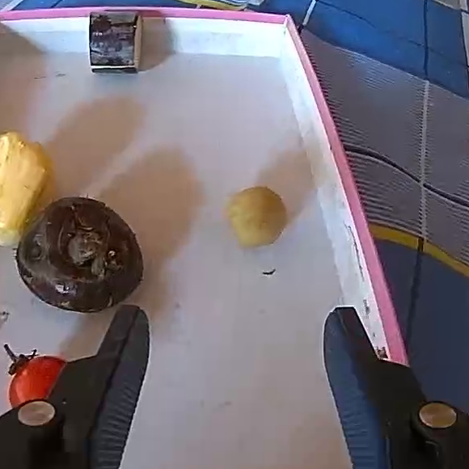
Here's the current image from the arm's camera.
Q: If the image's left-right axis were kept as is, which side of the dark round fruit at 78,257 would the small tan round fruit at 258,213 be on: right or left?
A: Right
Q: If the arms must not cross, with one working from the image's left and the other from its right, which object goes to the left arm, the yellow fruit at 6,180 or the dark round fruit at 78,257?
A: The yellow fruit
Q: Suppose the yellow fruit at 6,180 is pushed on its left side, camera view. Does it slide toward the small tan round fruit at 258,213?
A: Yes
